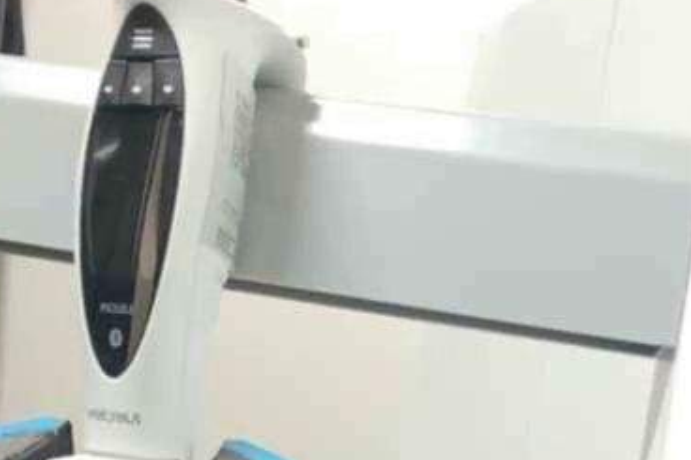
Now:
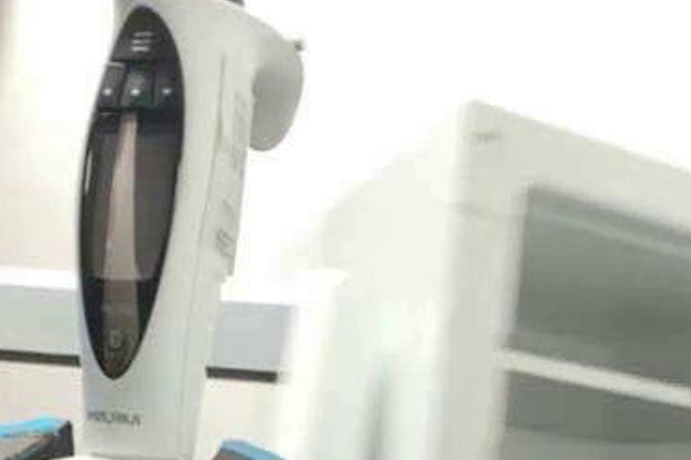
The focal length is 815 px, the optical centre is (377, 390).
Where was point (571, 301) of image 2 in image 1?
out of view
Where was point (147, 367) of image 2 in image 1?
moved
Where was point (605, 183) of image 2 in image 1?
out of view
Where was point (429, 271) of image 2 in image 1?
out of view
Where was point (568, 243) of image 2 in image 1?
out of view
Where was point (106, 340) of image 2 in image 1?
moved
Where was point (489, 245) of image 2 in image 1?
out of view
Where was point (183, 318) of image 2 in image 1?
moved
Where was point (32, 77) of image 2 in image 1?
out of view
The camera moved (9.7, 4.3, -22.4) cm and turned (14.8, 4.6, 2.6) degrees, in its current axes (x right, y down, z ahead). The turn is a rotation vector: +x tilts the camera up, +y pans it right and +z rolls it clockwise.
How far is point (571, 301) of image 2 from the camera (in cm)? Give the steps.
In image 1: out of view, so can't triangulate
Depth by eye ≈ 57.3 cm
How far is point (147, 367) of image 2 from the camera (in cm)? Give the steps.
In image 1: it moved, so can't triangulate
Depth by eye ≈ 12.9 cm
